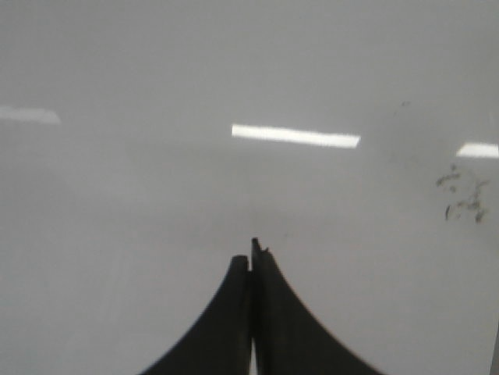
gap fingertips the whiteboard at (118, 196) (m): 0.300
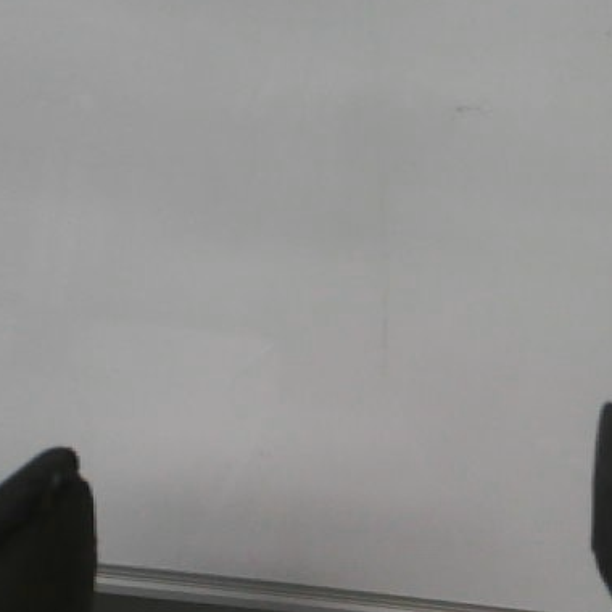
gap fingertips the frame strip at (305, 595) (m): 0.288
